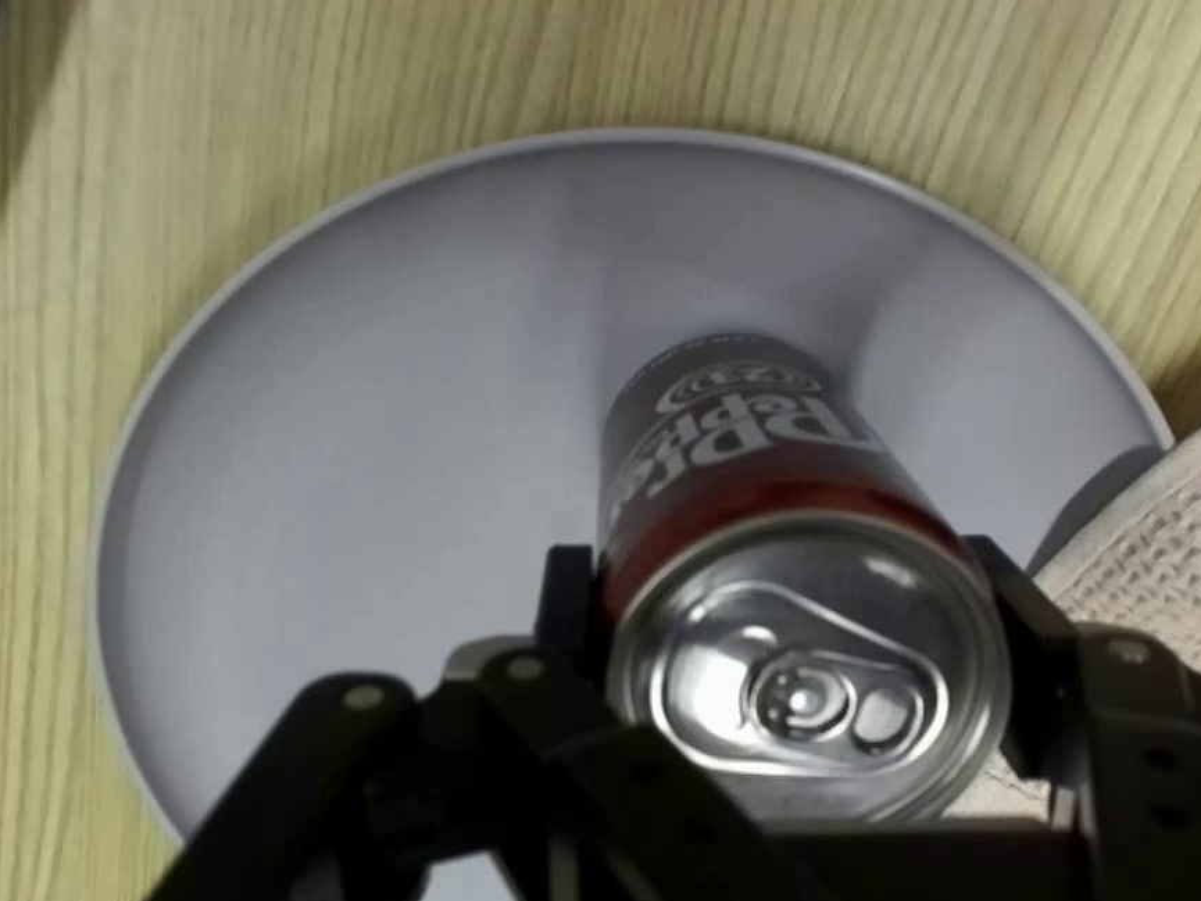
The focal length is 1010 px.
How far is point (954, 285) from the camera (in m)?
0.207
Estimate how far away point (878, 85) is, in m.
0.202
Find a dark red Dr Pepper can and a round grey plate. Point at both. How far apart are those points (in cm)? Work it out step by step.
Dark red Dr Pepper can: pixel (799, 601), depth: about 13.4 cm
Round grey plate: pixel (354, 481), depth: about 24.2 cm
Gap across the image: about 8.5 cm
Depth gap = 24.2 - 13.4 = 10.8 cm
Straight-line distance = sqrt(gap across the image^2 + depth gap^2) = sqrt(8.5^2 + 10.8^2) = 13.7 cm
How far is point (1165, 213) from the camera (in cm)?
20.9
